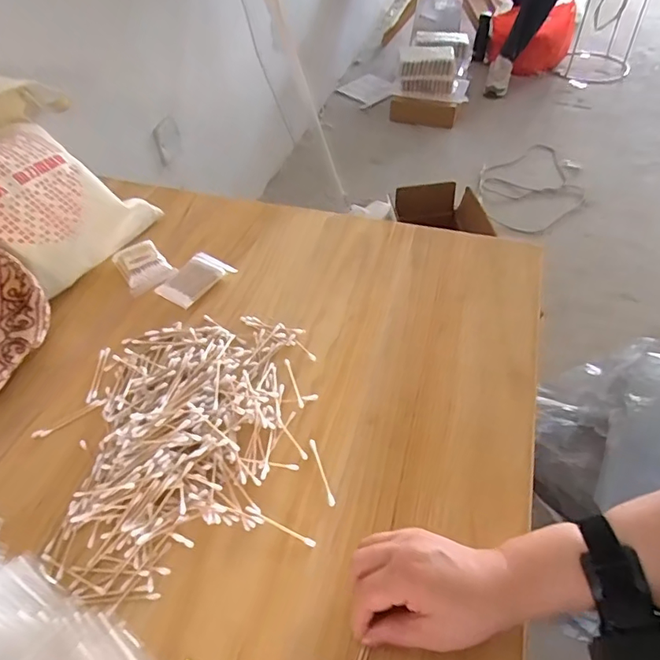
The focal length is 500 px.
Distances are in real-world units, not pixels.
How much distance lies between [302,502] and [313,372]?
0.15 meters

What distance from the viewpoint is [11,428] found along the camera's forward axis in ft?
1.74

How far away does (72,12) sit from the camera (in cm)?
121.0

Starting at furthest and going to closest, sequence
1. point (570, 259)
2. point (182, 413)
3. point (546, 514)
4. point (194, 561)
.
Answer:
point (570, 259) → point (546, 514) → point (182, 413) → point (194, 561)

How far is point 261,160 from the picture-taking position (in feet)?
4.84

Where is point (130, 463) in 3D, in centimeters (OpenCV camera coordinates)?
(-19.1, 12.8, 48.2)

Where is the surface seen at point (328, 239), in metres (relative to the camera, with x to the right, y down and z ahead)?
(-0.003, -0.130, 0.721)

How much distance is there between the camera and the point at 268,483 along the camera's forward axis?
0.48 m

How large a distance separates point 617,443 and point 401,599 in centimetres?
60.3

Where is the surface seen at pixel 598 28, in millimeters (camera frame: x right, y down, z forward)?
(1223, -1374, 2299)

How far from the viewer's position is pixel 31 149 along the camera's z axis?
0.65 m

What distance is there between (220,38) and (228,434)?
1079 mm

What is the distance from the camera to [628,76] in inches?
78.83

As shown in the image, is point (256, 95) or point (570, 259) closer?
point (256, 95)

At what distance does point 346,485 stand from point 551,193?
146.8 cm

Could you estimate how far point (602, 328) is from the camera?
4.247 ft

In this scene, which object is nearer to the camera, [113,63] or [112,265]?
[112,265]

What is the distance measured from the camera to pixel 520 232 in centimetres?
155.6

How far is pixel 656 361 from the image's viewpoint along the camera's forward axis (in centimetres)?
86.1

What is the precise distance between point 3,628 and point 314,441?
0.957 ft

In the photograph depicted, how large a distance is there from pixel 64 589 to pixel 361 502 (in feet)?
0.86

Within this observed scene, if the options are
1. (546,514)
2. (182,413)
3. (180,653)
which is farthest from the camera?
(546,514)

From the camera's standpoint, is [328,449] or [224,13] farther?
[224,13]
